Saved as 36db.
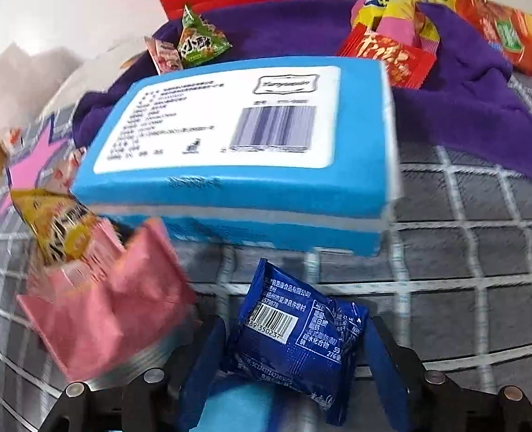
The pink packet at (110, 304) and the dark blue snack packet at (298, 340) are 3.1 inches apart.
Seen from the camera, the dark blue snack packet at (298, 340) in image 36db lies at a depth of 4.0 inches.
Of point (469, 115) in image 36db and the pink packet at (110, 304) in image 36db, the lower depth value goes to the pink packet at (110, 304) in image 36db.
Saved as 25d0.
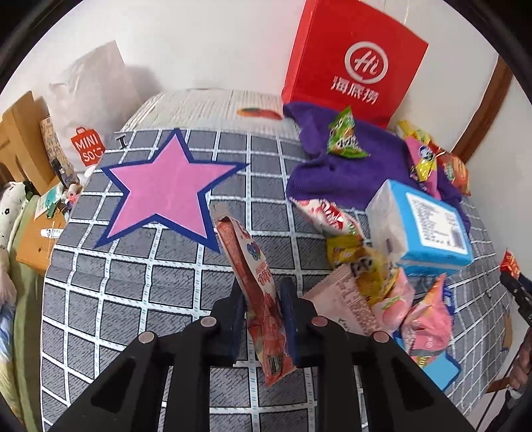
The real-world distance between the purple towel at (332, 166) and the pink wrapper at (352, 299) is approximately 5.6 inches.
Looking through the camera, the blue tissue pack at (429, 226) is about 6.3 inches away.
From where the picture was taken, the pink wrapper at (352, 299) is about 5.5 inches away.
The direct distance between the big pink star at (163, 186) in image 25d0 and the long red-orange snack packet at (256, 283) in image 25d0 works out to 6.6 inches.
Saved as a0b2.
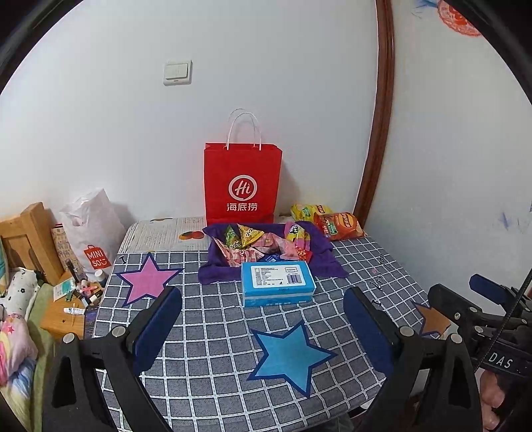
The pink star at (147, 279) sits 17.7 inches from the camera.
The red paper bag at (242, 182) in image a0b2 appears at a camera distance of 23.3 inches.
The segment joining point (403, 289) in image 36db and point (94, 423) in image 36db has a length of 5.3 inches.
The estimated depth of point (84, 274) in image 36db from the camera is 5.1 inches.
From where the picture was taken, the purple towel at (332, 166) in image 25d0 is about 8.3 inches away.
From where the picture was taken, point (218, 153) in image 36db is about 4.2 inches away.
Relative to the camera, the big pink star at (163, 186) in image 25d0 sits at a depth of 8.0 inches.
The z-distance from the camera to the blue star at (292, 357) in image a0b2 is 12.9 inches.
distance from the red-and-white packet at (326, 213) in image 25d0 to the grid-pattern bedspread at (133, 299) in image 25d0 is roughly 7.5 inches
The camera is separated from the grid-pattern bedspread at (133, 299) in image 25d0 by 5.3 inches.
